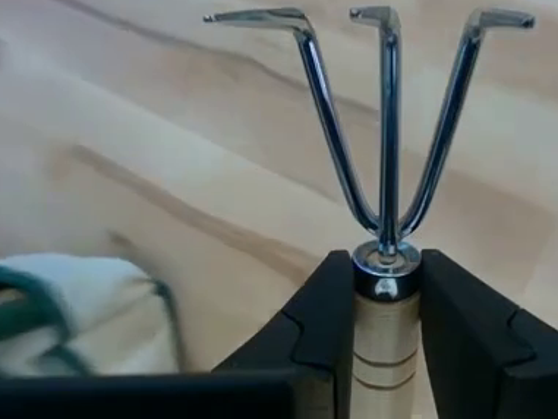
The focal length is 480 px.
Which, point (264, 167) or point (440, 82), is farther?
point (264, 167)

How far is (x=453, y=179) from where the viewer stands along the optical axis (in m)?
0.229

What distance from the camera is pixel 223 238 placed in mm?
303

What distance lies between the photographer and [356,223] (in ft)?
0.844

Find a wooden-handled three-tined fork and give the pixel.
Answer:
[384,154]

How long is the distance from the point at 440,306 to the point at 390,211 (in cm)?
2.4

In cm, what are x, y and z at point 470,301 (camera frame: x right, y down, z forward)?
(3.2, 1.5, 7.5)

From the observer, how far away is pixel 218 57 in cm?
29.2

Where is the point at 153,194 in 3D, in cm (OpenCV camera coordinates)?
(-8.1, -1.0, 32.8)

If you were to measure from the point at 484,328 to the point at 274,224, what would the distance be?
8.68 inches

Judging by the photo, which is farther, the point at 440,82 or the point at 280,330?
the point at 440,82

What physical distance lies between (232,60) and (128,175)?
10.9 cm

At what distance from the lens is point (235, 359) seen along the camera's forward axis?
0.209 feet

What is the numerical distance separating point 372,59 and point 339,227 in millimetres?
93

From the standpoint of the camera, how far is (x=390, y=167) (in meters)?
0.097

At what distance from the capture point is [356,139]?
0.829ft

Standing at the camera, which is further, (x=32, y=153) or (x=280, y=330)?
(x=32, y=153)

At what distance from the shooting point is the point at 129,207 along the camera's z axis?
0.339m
